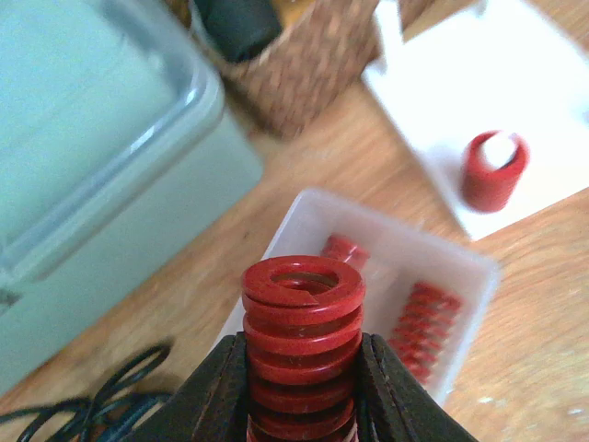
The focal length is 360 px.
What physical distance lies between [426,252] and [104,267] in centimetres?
21.8

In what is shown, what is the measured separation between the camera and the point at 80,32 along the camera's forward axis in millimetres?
160

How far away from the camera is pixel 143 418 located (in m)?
0.249

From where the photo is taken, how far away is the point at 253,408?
82 mm

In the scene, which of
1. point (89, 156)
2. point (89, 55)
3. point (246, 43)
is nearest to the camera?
point (89, 55)

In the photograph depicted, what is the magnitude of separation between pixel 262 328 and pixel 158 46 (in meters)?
0.184

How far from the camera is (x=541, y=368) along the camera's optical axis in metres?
0.197

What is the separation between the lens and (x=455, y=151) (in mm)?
240

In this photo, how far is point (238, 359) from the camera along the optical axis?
7.9cm

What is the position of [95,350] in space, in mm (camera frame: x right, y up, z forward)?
(-177, -108, 306)

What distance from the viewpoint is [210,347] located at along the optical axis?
0.887 ft

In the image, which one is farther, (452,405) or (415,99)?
(415,99)

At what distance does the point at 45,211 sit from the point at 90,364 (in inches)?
6.48

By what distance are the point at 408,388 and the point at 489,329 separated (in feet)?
0.587

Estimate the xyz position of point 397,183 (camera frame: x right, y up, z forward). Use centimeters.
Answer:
(7.0, 3.1, 26.3)

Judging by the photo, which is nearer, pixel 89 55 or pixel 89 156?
pixel 89 55

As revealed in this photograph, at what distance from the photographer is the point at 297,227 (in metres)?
0.209
